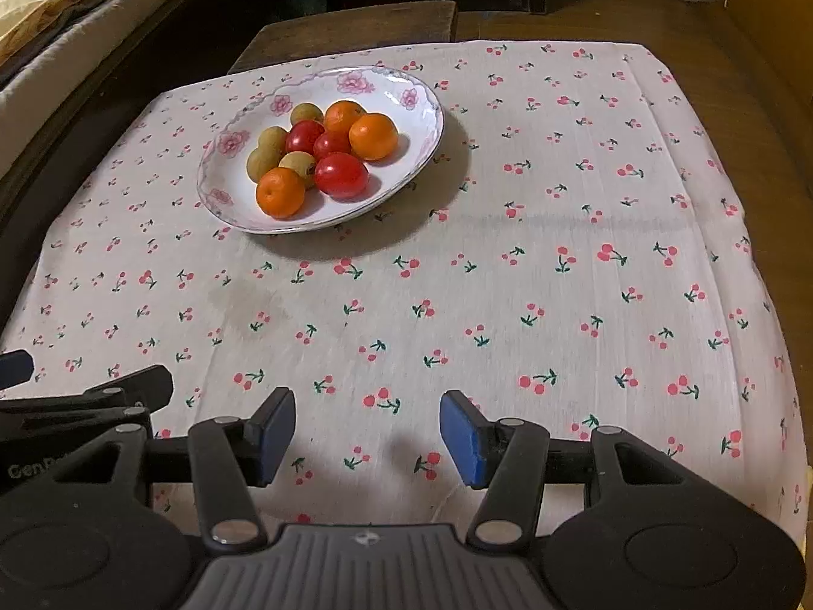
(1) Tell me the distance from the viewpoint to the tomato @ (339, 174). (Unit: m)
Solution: 0.287 meters
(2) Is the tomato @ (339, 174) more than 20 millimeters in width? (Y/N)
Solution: Y
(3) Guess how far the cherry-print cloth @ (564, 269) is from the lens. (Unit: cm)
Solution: 24.6 centimeters
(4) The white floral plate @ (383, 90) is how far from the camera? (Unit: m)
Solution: 0.347 meters
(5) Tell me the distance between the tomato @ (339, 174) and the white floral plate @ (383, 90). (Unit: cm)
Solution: 11.4 centimeters
